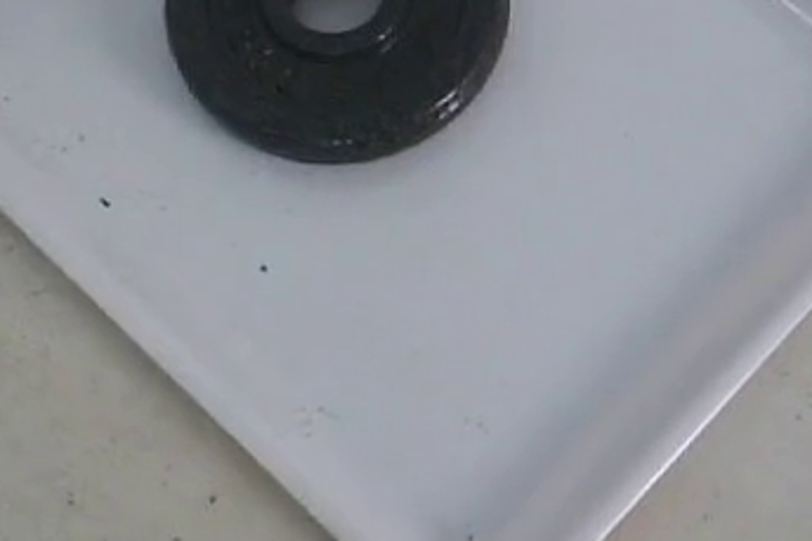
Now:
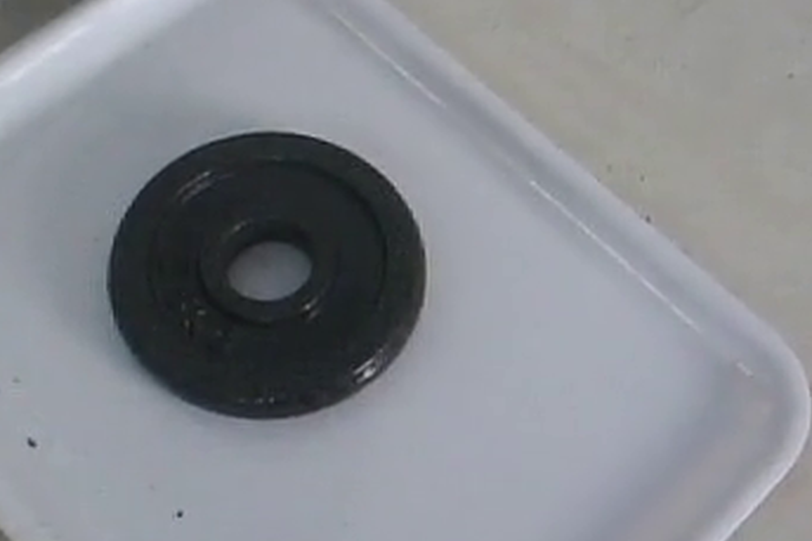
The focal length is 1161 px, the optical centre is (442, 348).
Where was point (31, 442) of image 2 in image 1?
[105, 202]
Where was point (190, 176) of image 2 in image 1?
out of view
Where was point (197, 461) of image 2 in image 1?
[276, 213]
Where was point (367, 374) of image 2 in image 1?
[450, 108]
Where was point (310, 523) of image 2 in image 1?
[400, 270]
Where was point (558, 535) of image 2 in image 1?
[667, 269]
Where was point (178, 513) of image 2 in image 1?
[261, 267]
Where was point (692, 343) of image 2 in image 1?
out of view
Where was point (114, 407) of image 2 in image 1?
[185, 161]
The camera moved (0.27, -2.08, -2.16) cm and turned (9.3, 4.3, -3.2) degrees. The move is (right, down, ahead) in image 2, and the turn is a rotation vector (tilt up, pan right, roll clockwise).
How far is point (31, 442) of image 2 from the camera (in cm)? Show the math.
Match in image 1: (105, 202)
Lens distortion: small
With the camera's turn undone = (105, 202) rotated by (-9.3, -4.3, 3.2) degrees = (15, 369)
Shift in y = 369 - 442 = -73 px
Pixels from centre = 369 - 348 = 21 px
Depth = (focal length * move down - pixels from centre * move ahead) / shift = (1161 * (-2.08) - 21 * (-2.16)) / (-73) = (-2414.88 - (-45.36)) / (-73) = -2369.52 / (-73) = 32.5 cm
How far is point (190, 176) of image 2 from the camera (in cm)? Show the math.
Match in image 1: out of view, so can't triangulate
Depth ≈ 35.2 cm
